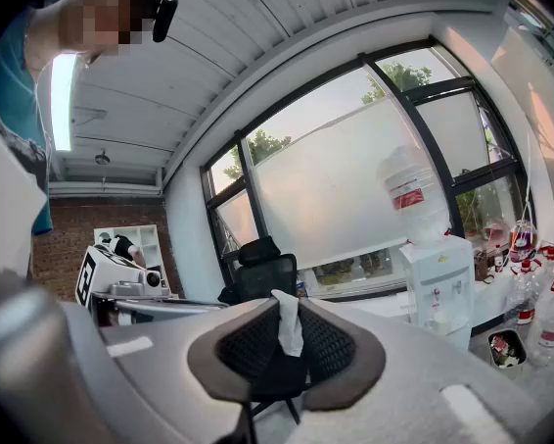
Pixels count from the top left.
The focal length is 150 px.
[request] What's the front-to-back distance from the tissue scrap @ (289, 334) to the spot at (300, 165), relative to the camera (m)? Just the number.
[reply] 1.27
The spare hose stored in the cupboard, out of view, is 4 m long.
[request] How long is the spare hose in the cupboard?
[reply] 4 m
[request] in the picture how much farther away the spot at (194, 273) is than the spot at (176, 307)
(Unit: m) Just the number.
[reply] 1.90
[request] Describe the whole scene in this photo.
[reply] A fisheye view shows a bright room with large dark-framed windows, a water dispenser with a big bottle on top, and a black office chair. A white piece of cloth or tissue is held between the gripper's dark jaws in the foreground. Part of a person is at the upper left, and there is white equipment with black markings further back.
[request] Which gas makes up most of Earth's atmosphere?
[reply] Nitrogen
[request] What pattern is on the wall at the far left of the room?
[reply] A brick pattern
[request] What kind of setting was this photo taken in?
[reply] Indoors, in an office or workshop-like room
